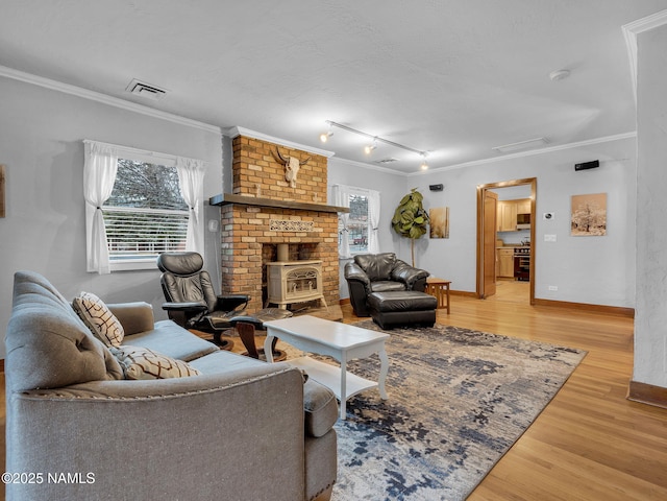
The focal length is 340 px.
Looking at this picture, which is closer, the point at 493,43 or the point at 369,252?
the point at 493,43

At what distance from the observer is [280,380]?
1132 millimetres

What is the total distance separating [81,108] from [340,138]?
2995mm

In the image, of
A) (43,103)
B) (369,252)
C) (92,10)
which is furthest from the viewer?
(369,252)

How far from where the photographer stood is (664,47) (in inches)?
89.4

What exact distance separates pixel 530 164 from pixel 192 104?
17.3 feet

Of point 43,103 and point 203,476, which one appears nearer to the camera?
point 203,476

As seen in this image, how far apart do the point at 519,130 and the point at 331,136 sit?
256cm

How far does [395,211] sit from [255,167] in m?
3.41

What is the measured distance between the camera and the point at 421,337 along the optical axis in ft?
12.8

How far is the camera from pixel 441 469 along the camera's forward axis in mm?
1655

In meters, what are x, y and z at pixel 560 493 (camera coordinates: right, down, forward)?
(0.99, 1.06, 1.49)

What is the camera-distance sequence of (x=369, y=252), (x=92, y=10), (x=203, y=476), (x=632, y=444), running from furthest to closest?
(x=369, y=252) > (x=92, y=10) > (x=632, y=444) > (x=203, y=476)

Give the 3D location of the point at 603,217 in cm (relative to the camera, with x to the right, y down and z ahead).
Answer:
(398, -48, 504)

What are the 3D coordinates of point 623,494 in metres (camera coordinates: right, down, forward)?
(1.26, 1.06, 1.49)

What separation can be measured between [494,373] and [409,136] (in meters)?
3.31

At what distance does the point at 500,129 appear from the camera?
4.61m

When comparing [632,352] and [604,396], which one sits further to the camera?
[632,352]

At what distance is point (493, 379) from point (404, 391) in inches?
30.8

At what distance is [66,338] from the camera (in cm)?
87

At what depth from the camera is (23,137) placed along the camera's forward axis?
308cm

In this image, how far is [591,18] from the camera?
2.30 meters

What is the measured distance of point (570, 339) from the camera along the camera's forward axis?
3.79m
